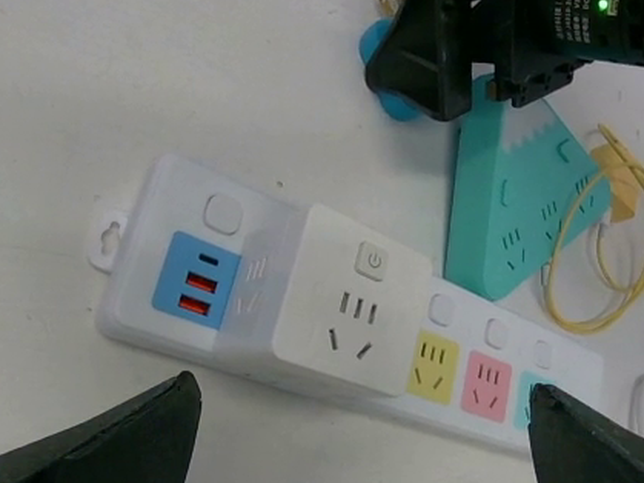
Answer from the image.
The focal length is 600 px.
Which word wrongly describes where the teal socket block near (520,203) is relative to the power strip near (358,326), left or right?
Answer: left
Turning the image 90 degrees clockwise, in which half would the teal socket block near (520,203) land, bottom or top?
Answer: bottom
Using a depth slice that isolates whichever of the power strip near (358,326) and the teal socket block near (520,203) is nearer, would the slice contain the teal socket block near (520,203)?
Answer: no
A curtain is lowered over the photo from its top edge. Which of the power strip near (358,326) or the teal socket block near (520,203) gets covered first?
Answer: the teal socket block
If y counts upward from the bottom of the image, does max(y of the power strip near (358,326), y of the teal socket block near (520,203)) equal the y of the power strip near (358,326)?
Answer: no
